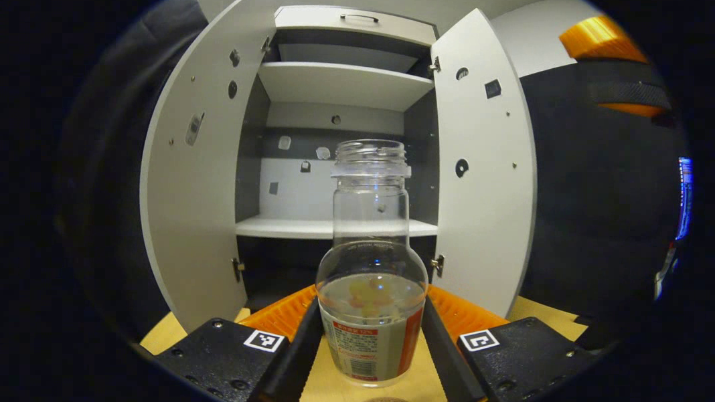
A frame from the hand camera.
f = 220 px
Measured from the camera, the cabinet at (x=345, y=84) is 54 centimeters away.
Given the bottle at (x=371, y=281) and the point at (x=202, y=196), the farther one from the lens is the point at (x=202, y=196).
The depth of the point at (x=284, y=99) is 64 centimeters.
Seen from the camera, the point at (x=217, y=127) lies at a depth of 29 centimeters.
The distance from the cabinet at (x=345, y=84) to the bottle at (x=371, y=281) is 62 centimeters.
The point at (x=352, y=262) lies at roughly 10 centimeters from the camera.
